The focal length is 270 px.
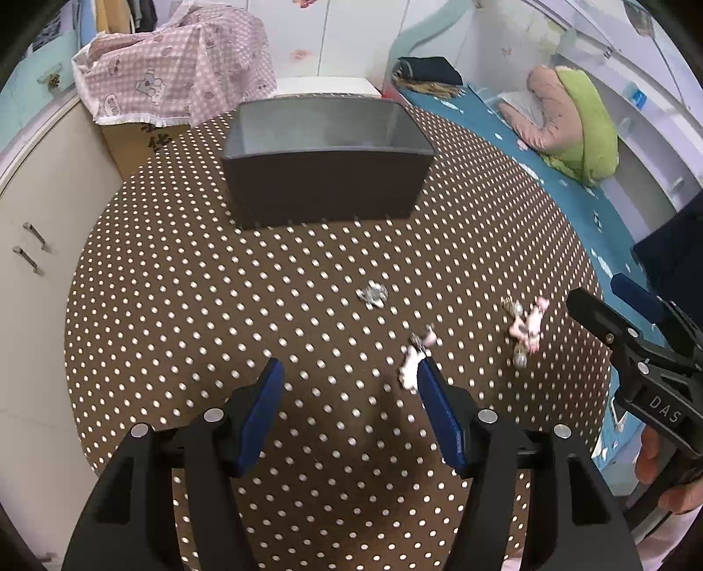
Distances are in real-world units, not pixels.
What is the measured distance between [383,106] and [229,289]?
0.209 meters

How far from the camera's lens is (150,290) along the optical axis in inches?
6.45

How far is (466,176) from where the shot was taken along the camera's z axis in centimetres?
27.4

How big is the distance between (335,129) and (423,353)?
21.4 cm

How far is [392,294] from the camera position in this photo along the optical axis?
0.189m

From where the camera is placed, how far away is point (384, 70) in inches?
46.39

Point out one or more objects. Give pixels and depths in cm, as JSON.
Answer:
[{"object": "box", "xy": [325, 185], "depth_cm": 17.6}, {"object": "tablecloth", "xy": [219, 307], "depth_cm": 16.8}]

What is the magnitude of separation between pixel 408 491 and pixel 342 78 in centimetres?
167.3

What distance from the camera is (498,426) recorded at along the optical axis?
6.7cm

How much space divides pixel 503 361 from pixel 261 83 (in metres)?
1.356

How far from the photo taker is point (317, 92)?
1019 millimetres

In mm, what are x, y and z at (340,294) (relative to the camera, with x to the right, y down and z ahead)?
(-9, 0, 184)

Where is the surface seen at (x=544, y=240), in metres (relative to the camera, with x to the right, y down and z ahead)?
(0.215, -0.061, 0.248)

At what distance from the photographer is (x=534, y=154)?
1.014 metres

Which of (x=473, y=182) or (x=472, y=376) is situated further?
(x=473, y=182)

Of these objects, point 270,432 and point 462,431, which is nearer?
point 462,431

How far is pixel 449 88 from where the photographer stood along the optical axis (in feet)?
3.504

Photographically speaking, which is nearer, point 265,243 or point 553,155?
point 265,243
